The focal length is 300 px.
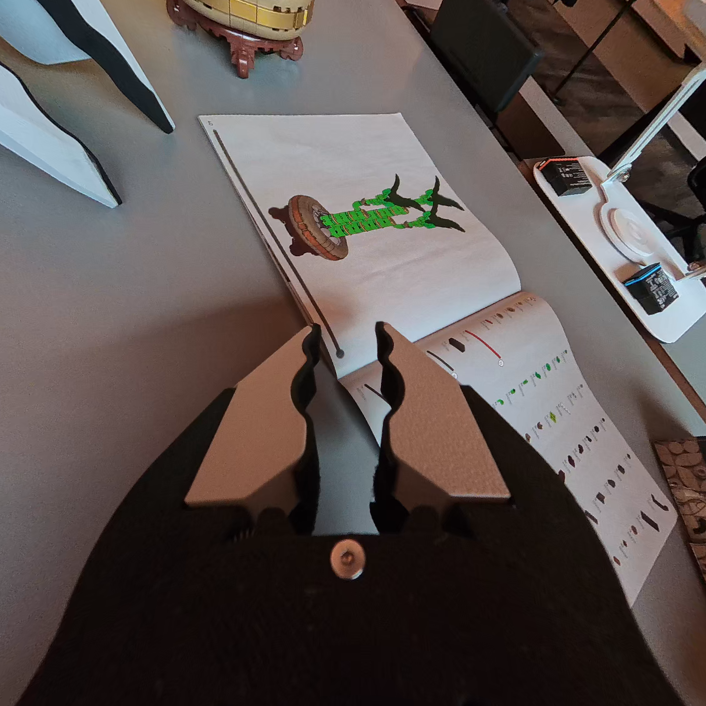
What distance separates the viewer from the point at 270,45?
21.3 cm

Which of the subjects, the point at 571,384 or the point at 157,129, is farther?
the point at 571,384

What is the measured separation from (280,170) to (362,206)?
0.198 ft

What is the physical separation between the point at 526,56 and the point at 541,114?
0.378ft

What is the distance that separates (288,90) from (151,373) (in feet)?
0.80

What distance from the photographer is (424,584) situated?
47mm

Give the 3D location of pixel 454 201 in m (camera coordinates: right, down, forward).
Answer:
(0.087, -0.130, 0.253)

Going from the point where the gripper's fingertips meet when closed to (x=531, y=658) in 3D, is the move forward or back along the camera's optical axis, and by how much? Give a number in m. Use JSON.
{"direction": "back", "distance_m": 0.113}

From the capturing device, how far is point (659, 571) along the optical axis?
0.19 metres

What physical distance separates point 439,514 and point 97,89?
282 millimetres

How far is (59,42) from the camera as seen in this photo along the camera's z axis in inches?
5.91

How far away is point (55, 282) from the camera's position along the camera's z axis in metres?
0.13

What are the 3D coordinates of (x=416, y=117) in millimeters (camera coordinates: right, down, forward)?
(60, -223, 281)

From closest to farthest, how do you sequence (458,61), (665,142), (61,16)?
(61,16) < (458,61) < (665,142)

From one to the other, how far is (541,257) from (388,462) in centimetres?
27.6

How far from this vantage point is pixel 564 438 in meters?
0.20

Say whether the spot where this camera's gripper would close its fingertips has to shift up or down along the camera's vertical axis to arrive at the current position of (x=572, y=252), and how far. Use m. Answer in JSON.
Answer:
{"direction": "up", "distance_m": 0.085}

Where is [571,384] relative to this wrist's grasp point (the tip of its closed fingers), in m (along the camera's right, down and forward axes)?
(0.163, 0.037, 0.065)

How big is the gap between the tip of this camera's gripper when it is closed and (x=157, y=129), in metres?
0.17

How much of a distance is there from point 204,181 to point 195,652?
21.2cm

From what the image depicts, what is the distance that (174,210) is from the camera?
0.17m

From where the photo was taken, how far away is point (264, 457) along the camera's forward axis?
72 mm

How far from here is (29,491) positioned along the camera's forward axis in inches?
4.22

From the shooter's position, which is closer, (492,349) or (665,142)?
(492,349)

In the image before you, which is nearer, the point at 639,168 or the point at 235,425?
the point at 235,425

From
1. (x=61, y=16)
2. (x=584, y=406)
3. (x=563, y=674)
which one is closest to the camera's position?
(x=563, y=674)

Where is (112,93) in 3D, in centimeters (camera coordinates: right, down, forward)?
(-14.6, -15.8, 18.0)
